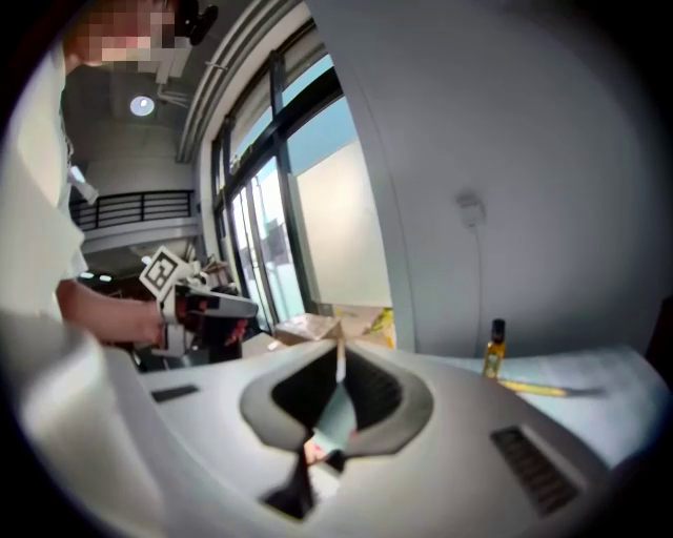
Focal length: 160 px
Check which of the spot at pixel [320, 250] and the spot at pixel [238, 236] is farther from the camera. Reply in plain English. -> Looks like the spot at pixel [238, 236].
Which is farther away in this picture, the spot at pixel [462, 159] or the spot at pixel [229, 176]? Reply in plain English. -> My answer is the spot at pixel [229, 176].
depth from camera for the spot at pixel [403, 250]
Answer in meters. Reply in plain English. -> 0.64 meters, roughly.
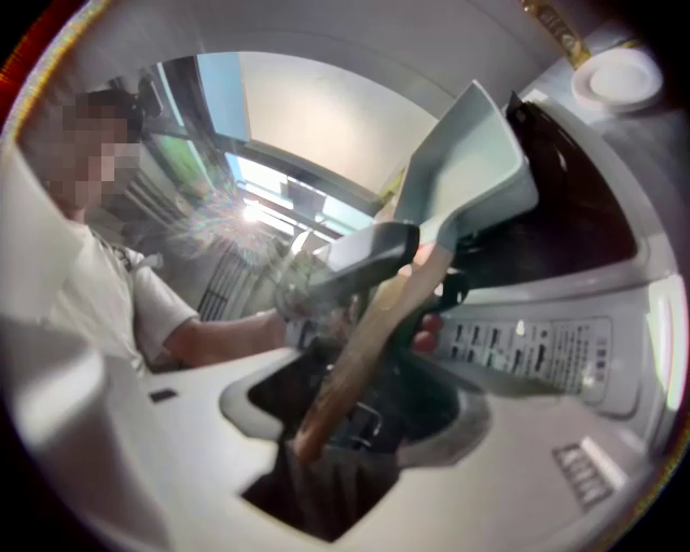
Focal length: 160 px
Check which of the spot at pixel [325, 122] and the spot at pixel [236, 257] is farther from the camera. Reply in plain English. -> Looks like the spot at pixel [236, 257].
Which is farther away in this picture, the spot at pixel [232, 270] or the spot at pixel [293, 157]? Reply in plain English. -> My answer is the spot at pixel [232, 270].
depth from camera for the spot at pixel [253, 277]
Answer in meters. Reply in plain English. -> 4.22 meters, roughly.
